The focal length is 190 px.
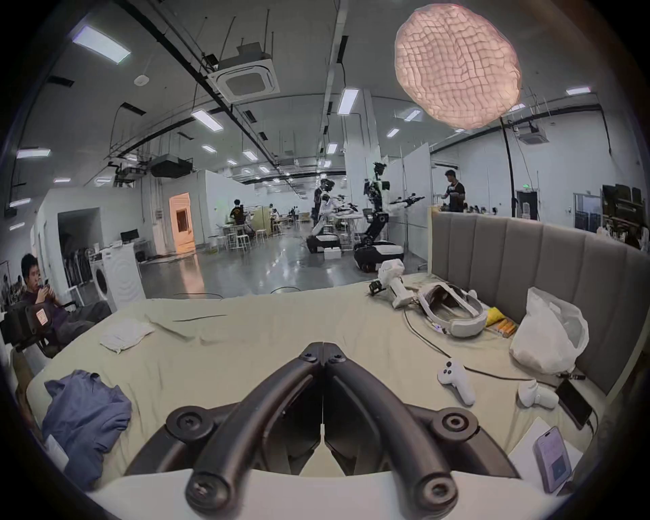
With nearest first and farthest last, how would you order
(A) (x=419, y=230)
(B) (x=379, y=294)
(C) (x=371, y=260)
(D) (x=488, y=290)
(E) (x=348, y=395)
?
(E) (x=348, y=395)
(D) (x=488, y=290)
(B) (x=379, y=294)
(C) (x=371, y=260)
(A) (x=419, y=230)

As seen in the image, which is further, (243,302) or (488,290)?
(243,302)

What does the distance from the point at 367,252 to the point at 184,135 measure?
7.196 m

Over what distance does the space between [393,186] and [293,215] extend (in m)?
3.786

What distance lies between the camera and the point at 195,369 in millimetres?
407

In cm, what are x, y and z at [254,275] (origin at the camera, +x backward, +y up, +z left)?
(-287.3, -24.0, 110.9)

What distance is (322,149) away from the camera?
6.477 meters

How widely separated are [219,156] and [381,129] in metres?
6.081

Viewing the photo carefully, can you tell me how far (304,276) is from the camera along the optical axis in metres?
2.679

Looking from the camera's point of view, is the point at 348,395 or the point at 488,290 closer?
the point at 348,395

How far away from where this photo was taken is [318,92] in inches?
175.24

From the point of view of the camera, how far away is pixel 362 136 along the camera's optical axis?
5186mm

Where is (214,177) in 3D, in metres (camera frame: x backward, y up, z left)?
(-5.915, 3.043, 4.072)

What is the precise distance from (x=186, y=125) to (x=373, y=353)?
24.483ft

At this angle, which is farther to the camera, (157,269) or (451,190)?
(157,269)

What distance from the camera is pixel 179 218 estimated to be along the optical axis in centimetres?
581.7

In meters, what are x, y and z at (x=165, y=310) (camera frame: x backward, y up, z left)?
(-0.757, -0.262, 0.839)

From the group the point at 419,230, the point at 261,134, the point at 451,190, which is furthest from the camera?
the point at 261,134

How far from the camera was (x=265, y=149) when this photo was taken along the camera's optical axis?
20.878 ft

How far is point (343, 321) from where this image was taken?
26.20 inches

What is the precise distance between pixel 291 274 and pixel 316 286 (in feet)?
2.307

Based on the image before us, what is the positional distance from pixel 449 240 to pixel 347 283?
5.111ft

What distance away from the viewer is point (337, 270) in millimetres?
2805
